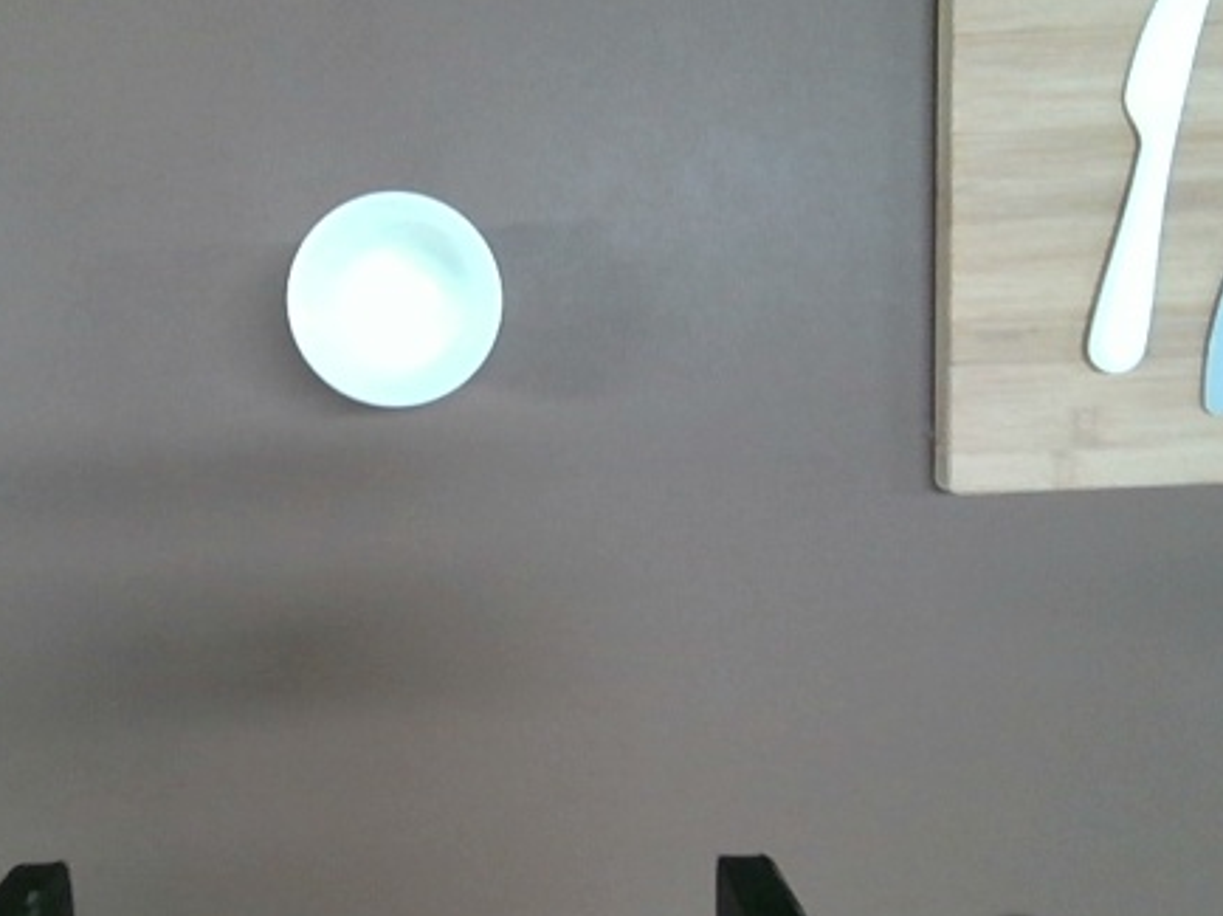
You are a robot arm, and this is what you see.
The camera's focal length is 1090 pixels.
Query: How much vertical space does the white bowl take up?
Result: 7.4 cm.
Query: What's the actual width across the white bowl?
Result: 7.6 cm.
